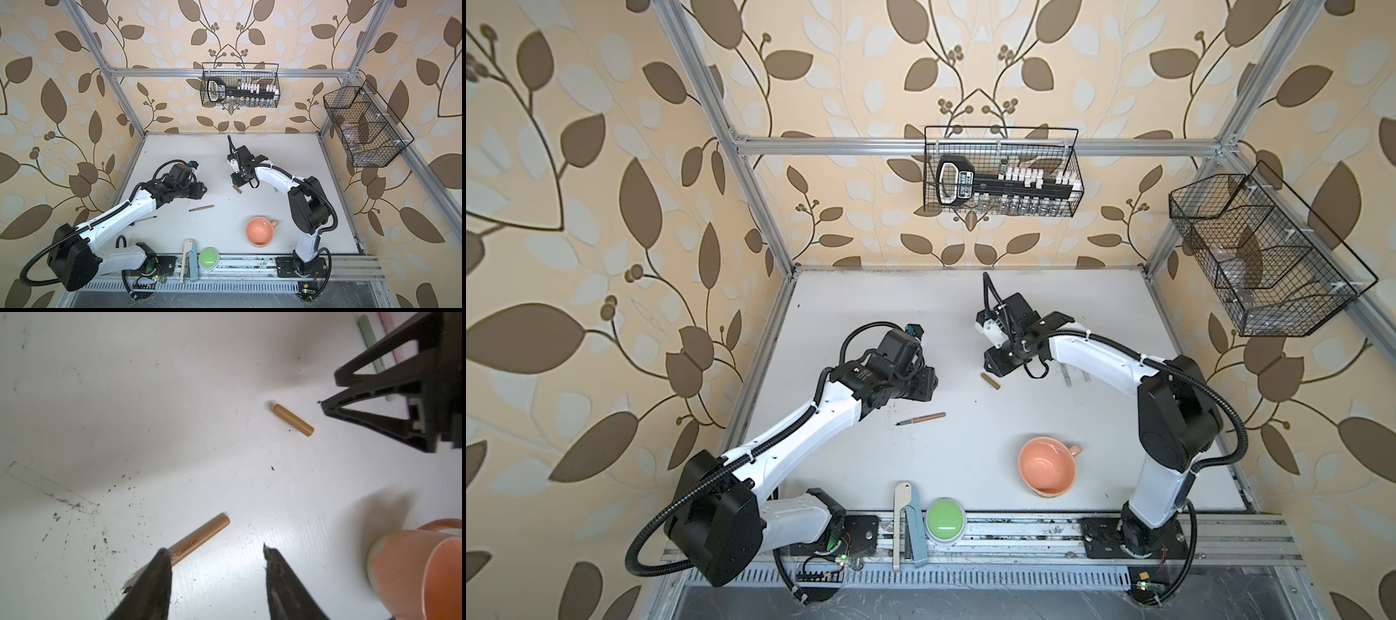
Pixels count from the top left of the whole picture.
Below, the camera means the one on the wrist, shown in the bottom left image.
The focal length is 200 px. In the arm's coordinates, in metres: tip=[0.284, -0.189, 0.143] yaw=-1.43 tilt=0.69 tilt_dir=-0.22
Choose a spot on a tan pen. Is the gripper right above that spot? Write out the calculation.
Tan pen: pixel (200, 539)
Where the gripper would land: (184, 519)
Error right in the picture ≈ 0.018 m
Error up in the picture ≈ -0.021 m
Picture right, in the arm's axes = (cos(yaw), sin(yaw)) = (cos(-1.43), sin(-1.43)) = (0.140, -0.990)
Picture up, in the arm's axes = (-sin(yaw), cos(yaw)) = (0.990, 0.140)
Move = error right · picture right + error up · picture up = 0.018 · (0.140, -0.990) + (-0.021) · (0.990, 0.140) = (-0.018, -0.021) m
New position = tip + move = (0.284, -0.189) + (-0.018, -0.021) = (0.266, -0.210) m
Distance to move = √((-0.018)² + (-0.021)²) = 0.028 m
Lined up (within 0.02 m)? 0.028 ≥ 0.02, so no
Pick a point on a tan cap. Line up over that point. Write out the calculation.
Tan cap: pixel (293, 420)
Where the gripper would land: (184, 519)
Error right in the picture ≈ 0.137 m
Error up in the picture ≈ 0.113 m
Picture right, in the arm's axes = (cos(yaw), sin(yaw)) = (cos(-1.43), sin(-1.43)) = (0.140, -0.990)
Picture up, in the arm's axes = (-sin(yaw), cos(yaw)) = (0.990, 0.140)
Move = error right · picture right + error up · picture up = 0.137 · (0.140, -0.990) + 0.113 · (0.990, 0.140) = (0.131, -0.120) m
New position = tip + move = (0.284, -0.189) + (0.131, -0.120) = (0.415, -0.309) m
Distance to move = √(0.131² + (-0.120)²) = 0.178 m
Lined up to begin with (within 0.02 m)? 0.178 ≥ 0.02, so no
